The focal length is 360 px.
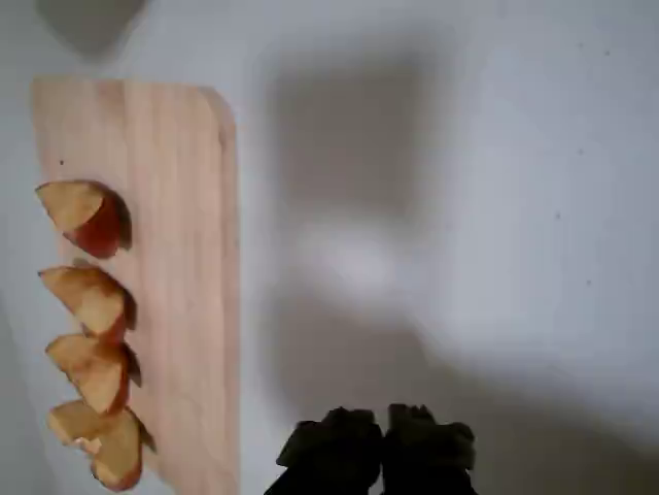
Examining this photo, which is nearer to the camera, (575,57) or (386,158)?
(575,57)

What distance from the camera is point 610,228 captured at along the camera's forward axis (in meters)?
0.07

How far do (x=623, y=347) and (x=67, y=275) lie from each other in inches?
7.43

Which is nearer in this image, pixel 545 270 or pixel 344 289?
pixel 545 270

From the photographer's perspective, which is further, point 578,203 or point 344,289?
point 344,289

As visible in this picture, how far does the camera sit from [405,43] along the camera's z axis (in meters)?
0.08

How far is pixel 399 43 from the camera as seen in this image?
0.250 feet

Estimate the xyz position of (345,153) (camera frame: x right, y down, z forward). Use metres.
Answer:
(0.011, -0.030, 0.090)

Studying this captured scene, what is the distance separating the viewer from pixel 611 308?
0.07m

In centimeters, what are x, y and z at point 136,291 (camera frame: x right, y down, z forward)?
(-7.4, 0.9, 16.2)

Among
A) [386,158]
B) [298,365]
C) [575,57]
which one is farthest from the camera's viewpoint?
[298,365]

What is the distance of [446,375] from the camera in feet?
0.30

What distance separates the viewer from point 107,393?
0.523ft

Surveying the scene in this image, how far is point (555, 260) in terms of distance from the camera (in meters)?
0.07

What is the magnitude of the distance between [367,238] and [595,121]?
0.167ft

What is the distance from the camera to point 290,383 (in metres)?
0.13

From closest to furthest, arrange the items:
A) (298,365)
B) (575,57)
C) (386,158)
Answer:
(575,57), (386,158), (298,365)

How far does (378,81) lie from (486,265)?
48 mm

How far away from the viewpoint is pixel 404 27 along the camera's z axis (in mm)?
75

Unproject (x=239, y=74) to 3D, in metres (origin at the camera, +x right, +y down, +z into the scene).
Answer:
(-0.017, -0.056, 0.102)

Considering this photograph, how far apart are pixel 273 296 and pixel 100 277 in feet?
0.29

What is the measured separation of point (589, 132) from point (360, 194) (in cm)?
4.6

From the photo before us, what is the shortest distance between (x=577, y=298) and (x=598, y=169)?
0.03m
